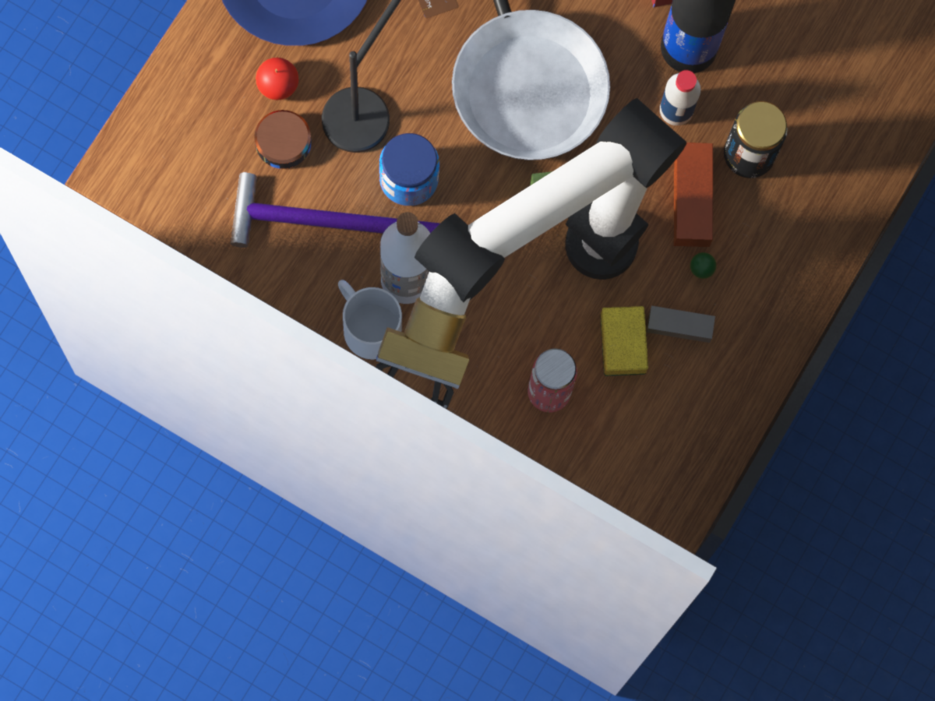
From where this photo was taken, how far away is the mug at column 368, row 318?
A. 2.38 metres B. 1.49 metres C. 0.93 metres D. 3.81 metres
D. 3.81 metres

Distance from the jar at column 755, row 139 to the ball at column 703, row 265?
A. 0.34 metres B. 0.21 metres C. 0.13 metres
B. 0.21 metres

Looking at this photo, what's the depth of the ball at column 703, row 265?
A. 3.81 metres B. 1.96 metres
A. 3.81 metres

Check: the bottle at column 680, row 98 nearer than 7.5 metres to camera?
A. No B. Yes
B. Yes

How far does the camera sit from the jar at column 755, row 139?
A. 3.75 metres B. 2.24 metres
A. 3.75 metres

